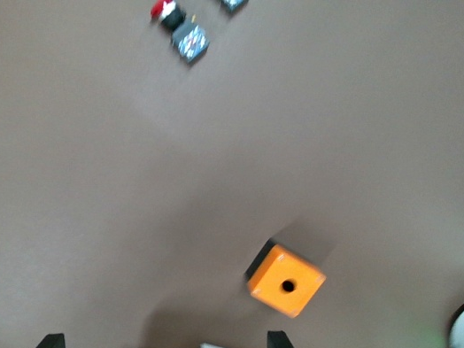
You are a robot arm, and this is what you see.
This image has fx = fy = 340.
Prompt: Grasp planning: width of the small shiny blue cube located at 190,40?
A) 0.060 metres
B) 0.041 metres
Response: B)

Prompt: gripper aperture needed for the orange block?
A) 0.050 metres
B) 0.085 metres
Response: B)

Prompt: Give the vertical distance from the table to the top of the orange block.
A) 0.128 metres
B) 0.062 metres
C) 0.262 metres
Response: B)

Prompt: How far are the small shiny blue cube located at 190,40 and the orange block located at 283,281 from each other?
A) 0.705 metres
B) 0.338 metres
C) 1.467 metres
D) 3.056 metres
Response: B)

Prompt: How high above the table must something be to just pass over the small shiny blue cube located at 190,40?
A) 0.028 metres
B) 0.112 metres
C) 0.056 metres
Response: A)

